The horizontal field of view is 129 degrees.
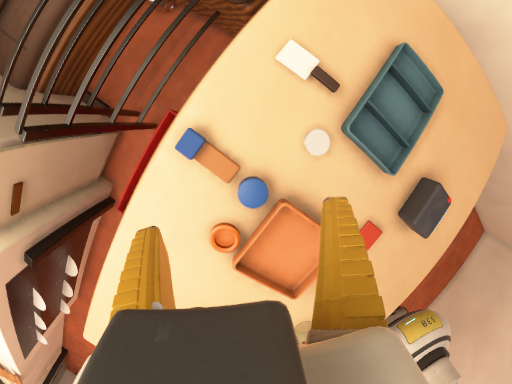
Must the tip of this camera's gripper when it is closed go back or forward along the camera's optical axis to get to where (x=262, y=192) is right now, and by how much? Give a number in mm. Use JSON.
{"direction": "forward", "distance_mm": 182}

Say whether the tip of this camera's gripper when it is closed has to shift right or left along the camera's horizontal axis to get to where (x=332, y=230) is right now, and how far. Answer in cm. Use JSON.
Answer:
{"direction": "right", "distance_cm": 5.0}

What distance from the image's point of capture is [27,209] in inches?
19.62

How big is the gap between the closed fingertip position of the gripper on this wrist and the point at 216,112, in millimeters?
229

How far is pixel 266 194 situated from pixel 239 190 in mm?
42

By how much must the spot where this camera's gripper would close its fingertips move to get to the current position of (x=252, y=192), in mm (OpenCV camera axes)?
(5, -27, 181)

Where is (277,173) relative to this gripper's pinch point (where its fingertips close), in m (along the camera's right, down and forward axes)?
(0.045, -0.058, 0.198)

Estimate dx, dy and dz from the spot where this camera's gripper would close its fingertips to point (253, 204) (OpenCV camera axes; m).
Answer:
(0.007, -0.008, 0.187)

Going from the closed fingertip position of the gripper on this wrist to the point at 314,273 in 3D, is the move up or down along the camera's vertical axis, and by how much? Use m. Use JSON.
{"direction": "down", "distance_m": 0.127}

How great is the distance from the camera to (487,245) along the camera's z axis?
126.8 cm

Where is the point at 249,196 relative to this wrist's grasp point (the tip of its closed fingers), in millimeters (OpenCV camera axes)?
(1, -21, 183)

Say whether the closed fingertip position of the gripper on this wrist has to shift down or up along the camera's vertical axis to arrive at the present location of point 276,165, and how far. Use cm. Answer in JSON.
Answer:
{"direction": "up", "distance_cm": 7.0}

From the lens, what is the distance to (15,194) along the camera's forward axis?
0.40 m

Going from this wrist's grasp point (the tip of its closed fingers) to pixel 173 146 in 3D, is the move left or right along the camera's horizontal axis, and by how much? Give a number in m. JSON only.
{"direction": "left", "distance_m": 0.121}

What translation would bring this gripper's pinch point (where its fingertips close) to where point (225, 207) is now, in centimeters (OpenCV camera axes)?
(-4.0, -0.2, 20.9)

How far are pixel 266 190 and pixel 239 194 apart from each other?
0.137ft

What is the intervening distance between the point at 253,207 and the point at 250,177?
1.85 inches

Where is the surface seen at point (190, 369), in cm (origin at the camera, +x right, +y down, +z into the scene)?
(-0.8, 2.1, 2.1)

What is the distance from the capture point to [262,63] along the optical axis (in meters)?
0.32

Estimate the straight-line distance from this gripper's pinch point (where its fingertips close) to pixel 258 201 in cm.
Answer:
18.7
